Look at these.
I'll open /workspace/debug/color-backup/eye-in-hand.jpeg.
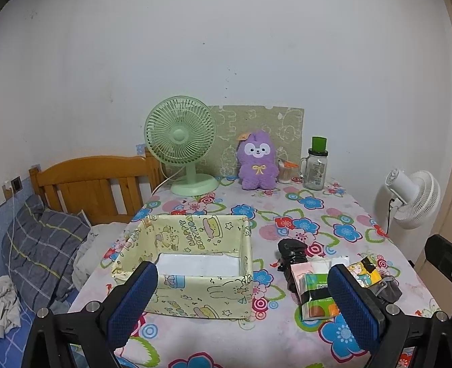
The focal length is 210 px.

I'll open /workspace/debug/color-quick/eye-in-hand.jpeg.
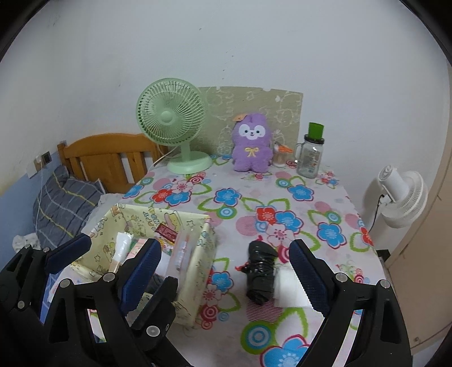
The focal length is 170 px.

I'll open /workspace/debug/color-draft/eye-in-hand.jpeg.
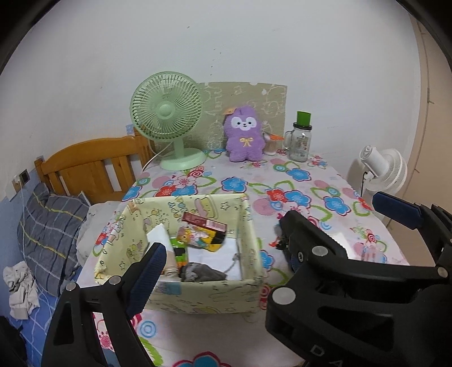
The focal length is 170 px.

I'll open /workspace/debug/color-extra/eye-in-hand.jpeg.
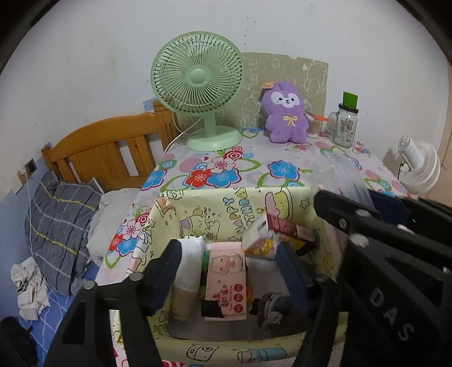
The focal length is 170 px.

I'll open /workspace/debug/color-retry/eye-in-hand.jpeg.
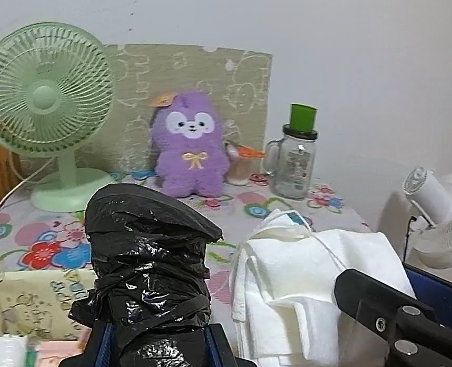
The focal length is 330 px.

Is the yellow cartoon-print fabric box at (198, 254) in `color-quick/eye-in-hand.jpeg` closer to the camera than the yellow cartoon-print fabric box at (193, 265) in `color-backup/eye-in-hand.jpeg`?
Yes.
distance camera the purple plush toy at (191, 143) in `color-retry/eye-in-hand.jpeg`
Around 59.8 centimeters.
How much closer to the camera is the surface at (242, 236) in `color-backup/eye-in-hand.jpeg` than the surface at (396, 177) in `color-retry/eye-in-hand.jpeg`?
55.0 centimeters.
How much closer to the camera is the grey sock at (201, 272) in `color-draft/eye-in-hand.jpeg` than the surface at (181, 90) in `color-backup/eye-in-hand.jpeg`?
53.6 centimeters.
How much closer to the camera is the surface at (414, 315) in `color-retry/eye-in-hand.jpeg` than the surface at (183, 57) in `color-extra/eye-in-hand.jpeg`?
18.5 centimeters.
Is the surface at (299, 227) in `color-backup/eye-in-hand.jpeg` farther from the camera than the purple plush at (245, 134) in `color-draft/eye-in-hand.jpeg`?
No.
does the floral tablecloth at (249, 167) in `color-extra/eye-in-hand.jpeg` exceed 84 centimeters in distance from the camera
No.
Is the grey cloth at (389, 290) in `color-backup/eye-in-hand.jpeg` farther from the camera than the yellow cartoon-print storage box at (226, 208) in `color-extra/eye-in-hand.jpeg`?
Yes.
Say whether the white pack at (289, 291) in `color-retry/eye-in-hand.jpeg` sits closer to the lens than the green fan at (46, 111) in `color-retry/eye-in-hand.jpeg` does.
Yes.
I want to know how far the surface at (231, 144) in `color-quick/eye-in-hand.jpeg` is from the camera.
Around 69.6 centimeters.
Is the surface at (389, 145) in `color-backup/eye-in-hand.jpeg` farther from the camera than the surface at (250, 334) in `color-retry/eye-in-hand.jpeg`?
Yes.
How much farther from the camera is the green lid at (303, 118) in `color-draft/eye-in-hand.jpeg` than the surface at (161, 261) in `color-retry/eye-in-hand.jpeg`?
40.8 centimeters.
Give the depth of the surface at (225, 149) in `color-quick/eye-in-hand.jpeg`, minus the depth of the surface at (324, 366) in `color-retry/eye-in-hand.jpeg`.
59.0 centimeters.
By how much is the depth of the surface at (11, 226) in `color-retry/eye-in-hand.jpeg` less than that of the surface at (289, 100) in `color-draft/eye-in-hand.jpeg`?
15.9 centimeters.
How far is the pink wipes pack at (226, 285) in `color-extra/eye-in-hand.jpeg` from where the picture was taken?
Around 15.7 centimeters.
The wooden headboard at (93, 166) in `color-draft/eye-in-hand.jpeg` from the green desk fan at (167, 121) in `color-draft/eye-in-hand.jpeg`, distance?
Around 57.2 centimeters.
